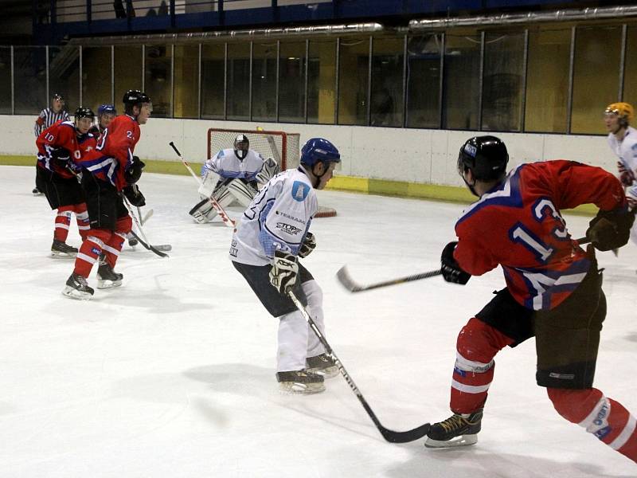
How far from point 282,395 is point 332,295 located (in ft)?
5.96

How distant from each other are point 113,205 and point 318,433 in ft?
8.21

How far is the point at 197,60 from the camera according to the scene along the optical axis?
13453 mm

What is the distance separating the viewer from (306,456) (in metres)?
2.48

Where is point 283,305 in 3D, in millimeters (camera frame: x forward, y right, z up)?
(3045, -126, -242)

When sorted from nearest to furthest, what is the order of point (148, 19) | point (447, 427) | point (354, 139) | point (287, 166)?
1. point (447, 427)
2. point (287, 166)
3. point (354, 139)
4. point (148, 19)

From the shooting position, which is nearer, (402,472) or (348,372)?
(402,472)

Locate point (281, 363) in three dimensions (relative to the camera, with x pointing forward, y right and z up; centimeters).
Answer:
(308, -14, -46)

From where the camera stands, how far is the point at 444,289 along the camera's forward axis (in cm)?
504

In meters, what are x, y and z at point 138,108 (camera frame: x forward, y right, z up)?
(4.89, -1.05, 0.76)

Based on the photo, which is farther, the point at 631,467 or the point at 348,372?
the point at 348,372

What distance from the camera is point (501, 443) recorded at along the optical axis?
2615 mm

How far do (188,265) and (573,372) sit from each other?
153 inches

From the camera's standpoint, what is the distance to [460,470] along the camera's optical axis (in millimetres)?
2395

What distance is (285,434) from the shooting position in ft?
8.74

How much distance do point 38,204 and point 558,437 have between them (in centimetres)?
729

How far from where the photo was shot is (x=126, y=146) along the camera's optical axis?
476 centimetres

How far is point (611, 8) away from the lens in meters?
8.80

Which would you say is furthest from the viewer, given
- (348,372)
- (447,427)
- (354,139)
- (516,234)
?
(354,139)

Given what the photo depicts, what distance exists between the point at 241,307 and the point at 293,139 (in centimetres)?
523

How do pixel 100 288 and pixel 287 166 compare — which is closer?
pixel 100 288

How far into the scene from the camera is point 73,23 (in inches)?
620

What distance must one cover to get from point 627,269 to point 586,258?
3825 millimetres
